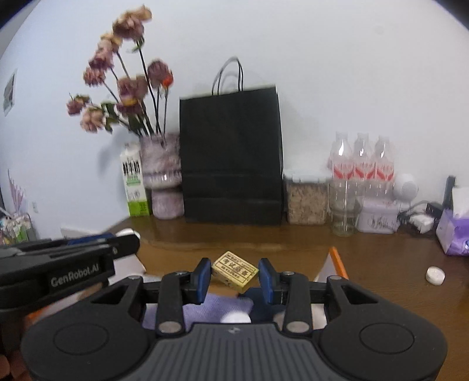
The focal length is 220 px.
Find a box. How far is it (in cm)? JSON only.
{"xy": [236, 273], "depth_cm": 13.7}
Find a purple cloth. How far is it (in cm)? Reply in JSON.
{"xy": [215, 306], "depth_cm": 22.6}
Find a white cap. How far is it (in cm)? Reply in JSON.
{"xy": [235, 316], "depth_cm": 20.2}
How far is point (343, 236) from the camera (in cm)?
43.8
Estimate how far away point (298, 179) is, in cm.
46.8
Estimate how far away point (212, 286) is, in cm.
31.5
